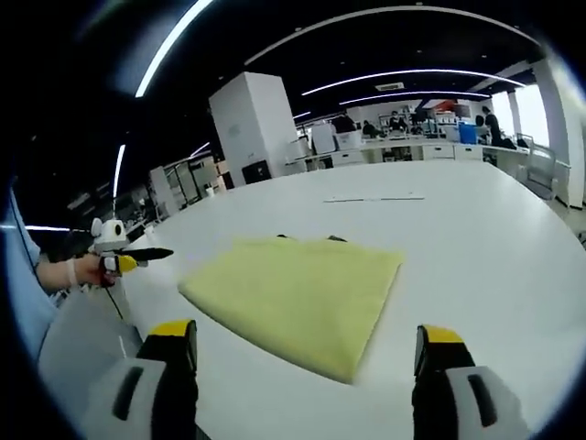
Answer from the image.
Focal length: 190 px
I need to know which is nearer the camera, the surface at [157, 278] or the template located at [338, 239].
The template located at [338, 239].

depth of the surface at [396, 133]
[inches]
~177.2 in.

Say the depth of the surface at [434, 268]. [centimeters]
~20.4 cm.

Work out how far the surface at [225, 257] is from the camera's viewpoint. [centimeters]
~37.7 cm.

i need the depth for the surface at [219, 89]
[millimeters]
~2387 mm.

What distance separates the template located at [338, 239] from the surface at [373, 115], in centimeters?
~664.1 cm.

